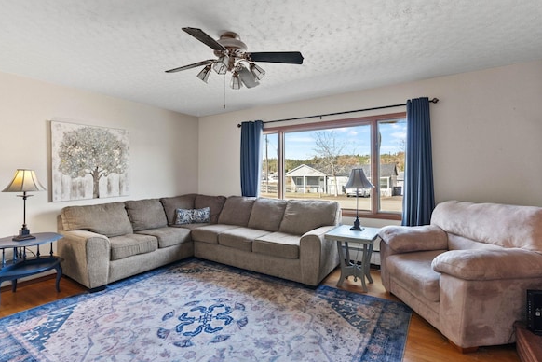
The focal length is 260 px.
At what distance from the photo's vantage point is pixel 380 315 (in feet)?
7.94

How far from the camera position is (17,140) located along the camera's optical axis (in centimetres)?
312

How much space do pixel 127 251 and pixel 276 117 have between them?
304 centimetres

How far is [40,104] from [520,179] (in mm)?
5737

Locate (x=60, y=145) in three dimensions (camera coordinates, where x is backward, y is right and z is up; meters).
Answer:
(-3.46, -2.77, 0.47)

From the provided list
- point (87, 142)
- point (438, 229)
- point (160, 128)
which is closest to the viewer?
point (438, 229)

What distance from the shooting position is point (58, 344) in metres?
2.01

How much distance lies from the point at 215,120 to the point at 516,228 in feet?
15.5

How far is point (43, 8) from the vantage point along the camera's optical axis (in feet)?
6.18

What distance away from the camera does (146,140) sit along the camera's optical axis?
4575 mm

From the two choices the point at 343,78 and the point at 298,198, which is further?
the point at 298,198

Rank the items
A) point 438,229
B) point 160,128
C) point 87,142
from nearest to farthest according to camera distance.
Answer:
point 438,229 < point 87,142 < point 160,128

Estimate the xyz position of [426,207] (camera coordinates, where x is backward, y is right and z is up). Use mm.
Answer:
(-3274, 1928, -330)

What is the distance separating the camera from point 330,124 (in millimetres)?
4117

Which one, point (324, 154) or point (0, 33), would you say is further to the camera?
point (324, 154)

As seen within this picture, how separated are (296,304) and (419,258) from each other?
129 cm

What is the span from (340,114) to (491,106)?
1.77 meters

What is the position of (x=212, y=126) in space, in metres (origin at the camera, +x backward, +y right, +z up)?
(-5.35, -1.18, 1.11)

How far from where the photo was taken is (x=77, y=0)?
5.92 ft

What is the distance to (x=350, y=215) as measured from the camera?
3.95 meters

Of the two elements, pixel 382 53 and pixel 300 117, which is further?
pixel 300 117

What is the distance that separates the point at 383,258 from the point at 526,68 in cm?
257

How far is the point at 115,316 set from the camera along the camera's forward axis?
7.95 ft
